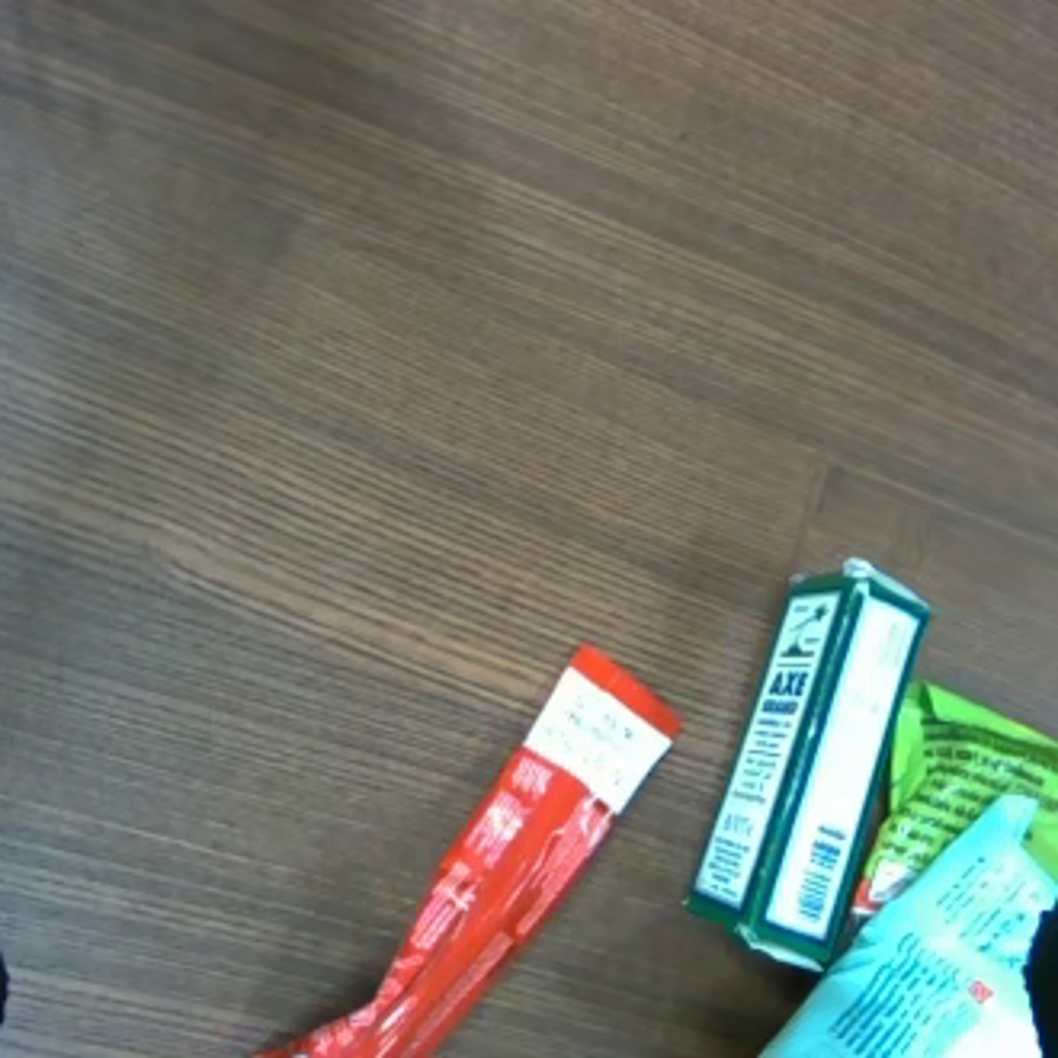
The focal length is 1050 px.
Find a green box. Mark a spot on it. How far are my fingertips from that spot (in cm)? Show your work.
Where the fingertips would meet: at (511, 948), depth ≈ 9.5 cm
Green box: at (809, 787), depth ≈ 25.2 cm
Ahead = object depth − fingertip depth = 25.2 − 9.5 = 15.7 cm
Right of the fingertips ≈ 7.1 cm
Down from the fingertips ≈ 1.6 cm
Distance = √(ahead² + right² + down²) = √(15.7² + 7.1² + 1.6²) = 17.3 cm
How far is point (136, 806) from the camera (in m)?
0.24
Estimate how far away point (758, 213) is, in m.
0.31
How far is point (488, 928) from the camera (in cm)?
24.8
